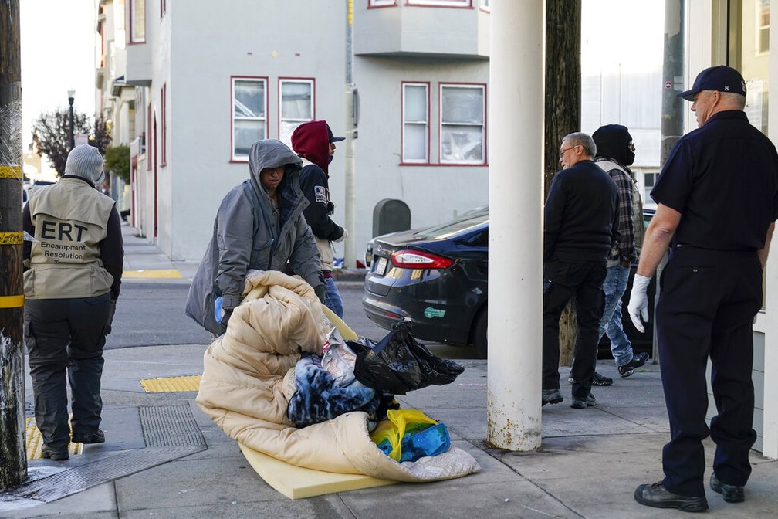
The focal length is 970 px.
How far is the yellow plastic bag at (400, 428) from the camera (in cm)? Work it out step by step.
Opposite edges: (427, 415), (388, 455)
Physical size ≈ 28.9 cm
Size in pixels = sqrt((427 - 388)^2 + (455 - 415)^2) = 56 px
Depth = focal length * physical size / size in pixels = 970 * 28.9 / 56 = 500.6 cm
